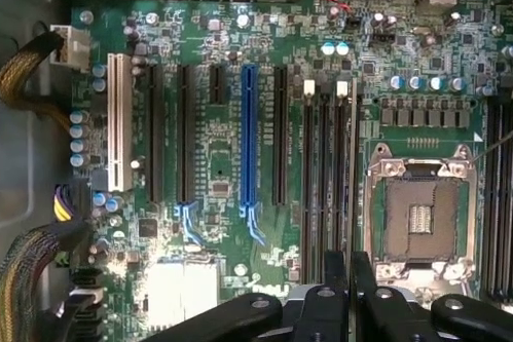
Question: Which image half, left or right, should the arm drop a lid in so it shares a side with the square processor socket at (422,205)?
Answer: right

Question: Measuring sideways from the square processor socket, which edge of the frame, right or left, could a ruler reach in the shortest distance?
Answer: right

